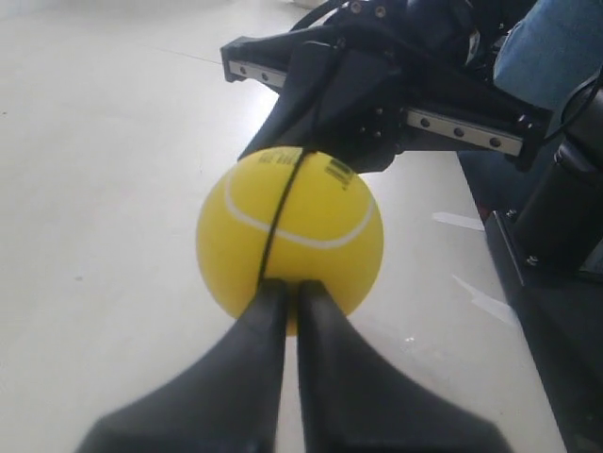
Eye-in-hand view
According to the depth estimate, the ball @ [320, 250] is 12.8 centimeters from the camera.
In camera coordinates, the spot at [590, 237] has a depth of 38.1 centimeters.
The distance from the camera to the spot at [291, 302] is 10.5 centimeters.
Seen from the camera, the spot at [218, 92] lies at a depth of 63.8 centimeters.
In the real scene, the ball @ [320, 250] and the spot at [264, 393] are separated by 6.3 centimeters, point to point.
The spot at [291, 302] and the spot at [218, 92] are 57.3 centimeters apart.
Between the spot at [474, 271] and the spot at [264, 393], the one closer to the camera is the spot at [264, 393].
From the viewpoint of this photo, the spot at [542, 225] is 39.7 centimeters away.
